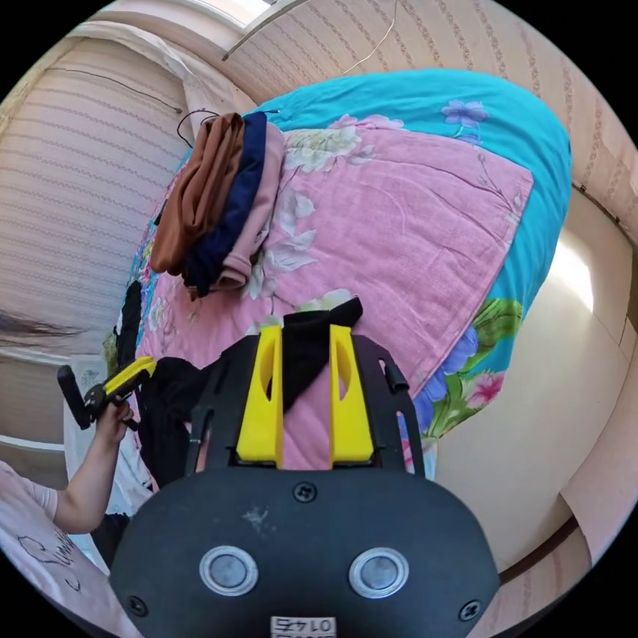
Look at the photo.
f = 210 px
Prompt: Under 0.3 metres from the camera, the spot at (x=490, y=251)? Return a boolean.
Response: True

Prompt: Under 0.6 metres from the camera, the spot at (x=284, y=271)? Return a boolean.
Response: True

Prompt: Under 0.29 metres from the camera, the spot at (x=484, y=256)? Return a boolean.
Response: True

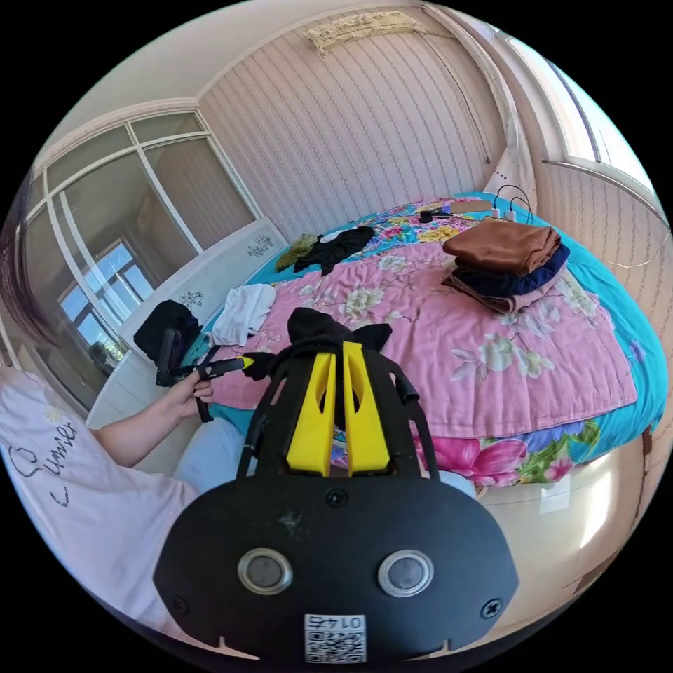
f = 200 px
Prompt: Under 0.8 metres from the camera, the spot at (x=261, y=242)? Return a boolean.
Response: False

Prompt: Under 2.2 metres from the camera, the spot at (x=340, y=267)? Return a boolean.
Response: True

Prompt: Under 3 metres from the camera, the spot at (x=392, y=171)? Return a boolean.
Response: True

